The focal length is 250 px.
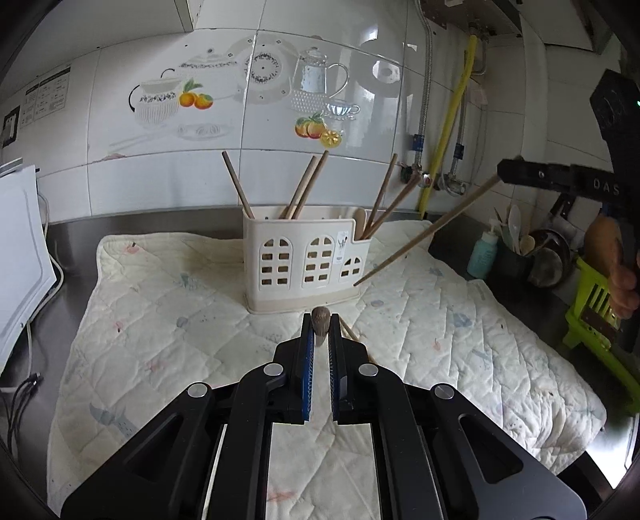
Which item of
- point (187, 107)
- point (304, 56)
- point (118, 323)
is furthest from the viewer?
point (304, 56)

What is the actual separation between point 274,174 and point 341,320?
29.6 centimetres

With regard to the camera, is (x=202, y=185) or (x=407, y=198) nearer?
(x=202, y=185)

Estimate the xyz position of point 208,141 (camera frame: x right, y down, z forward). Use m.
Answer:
(-0.206, -0.212, 0.373)

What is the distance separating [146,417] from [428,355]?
354 mm

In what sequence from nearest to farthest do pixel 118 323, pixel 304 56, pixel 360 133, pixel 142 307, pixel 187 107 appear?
pixel 118 323 < pixel 142 307 < pixel 187 107 < pixel 304 56 < pixel 360 133

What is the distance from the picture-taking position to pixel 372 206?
56.3 centimetres

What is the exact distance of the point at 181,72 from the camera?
28.7 cm

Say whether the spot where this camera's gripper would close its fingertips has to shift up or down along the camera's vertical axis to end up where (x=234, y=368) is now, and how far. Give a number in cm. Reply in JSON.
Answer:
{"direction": "down", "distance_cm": 9.1}

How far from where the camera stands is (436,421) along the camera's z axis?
50 mm

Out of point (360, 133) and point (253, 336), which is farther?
point (360, 133)

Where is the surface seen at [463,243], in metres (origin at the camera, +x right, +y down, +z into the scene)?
(0.431, -0.047, 0.668)

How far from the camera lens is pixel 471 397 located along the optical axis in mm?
230

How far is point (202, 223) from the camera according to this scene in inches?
16.36

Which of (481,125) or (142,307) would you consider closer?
(142,307)

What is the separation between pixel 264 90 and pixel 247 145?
0.113m

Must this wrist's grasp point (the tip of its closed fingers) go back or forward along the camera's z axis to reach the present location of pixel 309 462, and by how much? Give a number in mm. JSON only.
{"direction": "forward", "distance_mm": 33}

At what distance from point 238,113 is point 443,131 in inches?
18.20

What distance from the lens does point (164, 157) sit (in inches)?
13.87

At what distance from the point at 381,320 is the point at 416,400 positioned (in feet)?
1.030

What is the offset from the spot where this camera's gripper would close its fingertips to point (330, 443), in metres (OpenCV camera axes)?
(0.008, 0.139, 0.053)

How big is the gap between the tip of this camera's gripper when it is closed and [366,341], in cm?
21.5

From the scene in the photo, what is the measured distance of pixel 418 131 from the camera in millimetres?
478

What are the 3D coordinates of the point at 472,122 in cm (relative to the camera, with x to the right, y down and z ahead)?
(44.5, -40.7, 55.1)

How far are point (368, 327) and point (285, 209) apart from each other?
21.2 centimetres

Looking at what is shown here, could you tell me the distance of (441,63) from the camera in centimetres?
43.7

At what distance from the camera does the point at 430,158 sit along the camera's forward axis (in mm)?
556
